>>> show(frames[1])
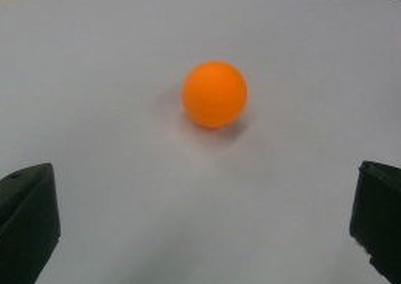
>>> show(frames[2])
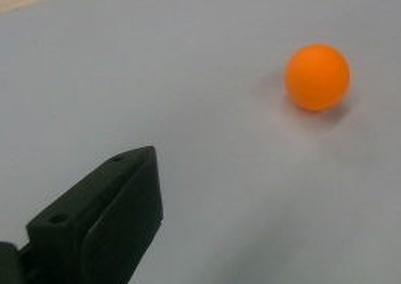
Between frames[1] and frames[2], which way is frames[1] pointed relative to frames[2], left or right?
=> right
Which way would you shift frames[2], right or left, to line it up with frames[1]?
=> left
